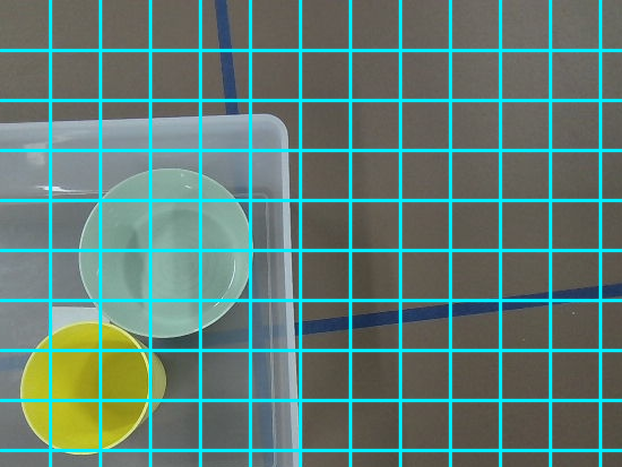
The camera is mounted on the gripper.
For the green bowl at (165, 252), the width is 12.3 centimetres.
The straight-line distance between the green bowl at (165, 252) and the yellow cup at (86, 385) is 11.3 centimetres.
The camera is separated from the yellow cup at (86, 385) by 37.3 centimetres.
